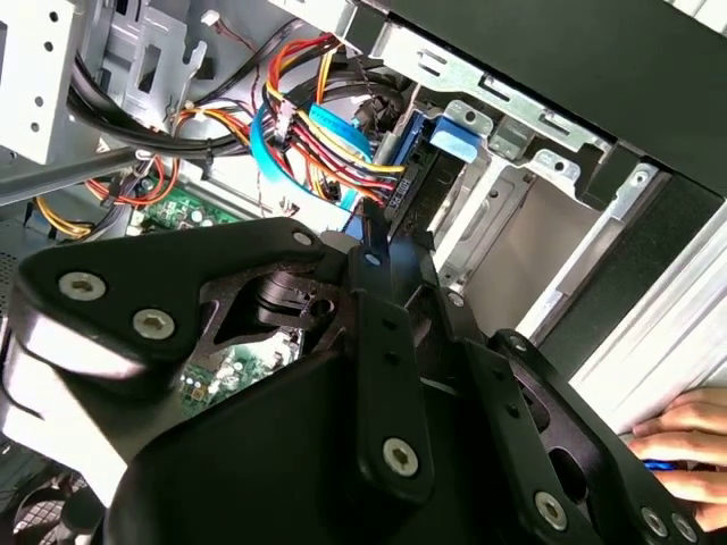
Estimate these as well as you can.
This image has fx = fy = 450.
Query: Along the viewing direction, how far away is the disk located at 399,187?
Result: Roughly 163 millimetres
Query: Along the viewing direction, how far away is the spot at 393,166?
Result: Roughly 165 millimetres
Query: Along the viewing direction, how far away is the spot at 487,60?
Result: Roughly 134 millimetres
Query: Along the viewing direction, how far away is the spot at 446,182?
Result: Roughly 170 millimetres
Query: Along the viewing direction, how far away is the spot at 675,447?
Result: Roughly 338 millimetres
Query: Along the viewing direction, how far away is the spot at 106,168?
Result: Roughly 268 millimetres
